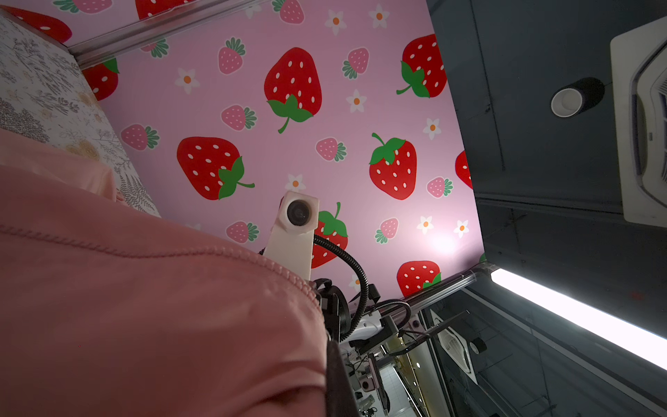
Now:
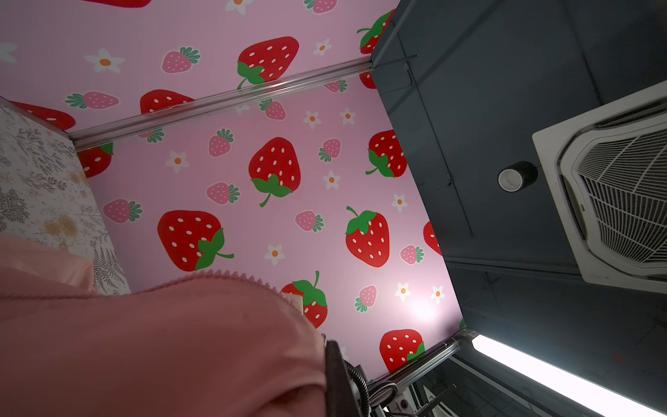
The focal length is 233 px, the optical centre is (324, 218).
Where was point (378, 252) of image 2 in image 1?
[403, 184]
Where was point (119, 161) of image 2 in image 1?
[127, 80]
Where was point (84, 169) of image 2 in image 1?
[93, 90]
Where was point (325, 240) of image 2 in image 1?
[348, 170]
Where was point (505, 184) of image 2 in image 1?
[559, 108]
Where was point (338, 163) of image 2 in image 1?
[365, 80]
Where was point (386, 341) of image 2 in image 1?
[404, 270]
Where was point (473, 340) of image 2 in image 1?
[492, 273]
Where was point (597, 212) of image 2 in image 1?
[666, 142]
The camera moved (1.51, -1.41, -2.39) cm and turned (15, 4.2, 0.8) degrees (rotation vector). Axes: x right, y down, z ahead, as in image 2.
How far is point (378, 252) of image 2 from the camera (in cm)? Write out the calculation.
Same point in image 1: (403, 184)
Lens distortion: small
With the camera's turn undone = (403, 184) rotated by (-15, -4.2, -0.8) degrees = (384, 245)
Shift in y = 245 - 252 = -7 px, too small to triangulate
Depth ~ 80.6 cm
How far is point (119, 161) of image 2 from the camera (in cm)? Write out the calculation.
Same point in image 1: (127, 80)
Lens distortion: small, but non-square pixels can throw off triangulation
Depth ~ 66.4 cm
